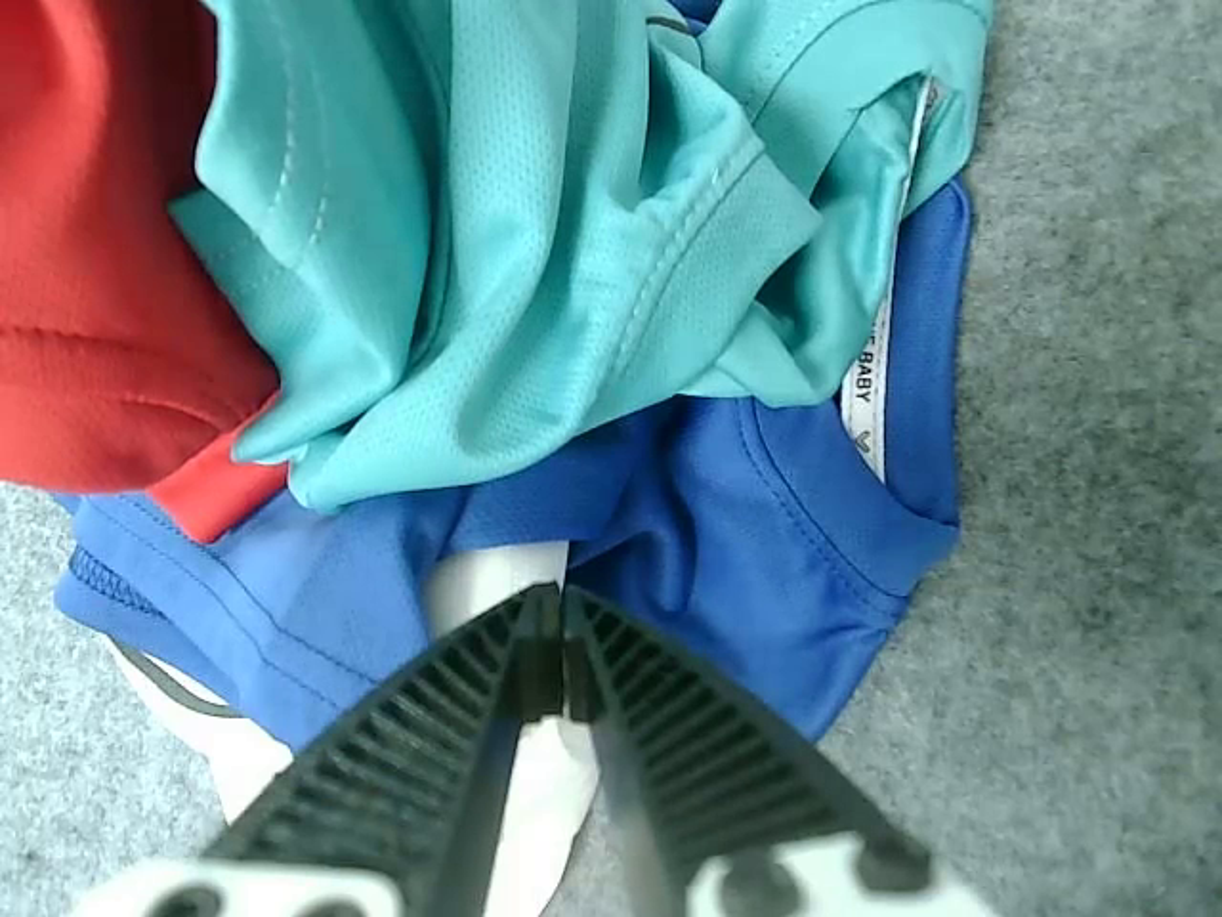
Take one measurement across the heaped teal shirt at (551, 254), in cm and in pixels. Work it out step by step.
True size ≈ 14.1 cm
Opposite edges: (199, 254), (892, 254)
Size in pixels = 892 − 199 = 693 px
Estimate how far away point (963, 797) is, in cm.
20.3
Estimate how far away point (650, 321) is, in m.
0.152
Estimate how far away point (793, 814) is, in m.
0.084
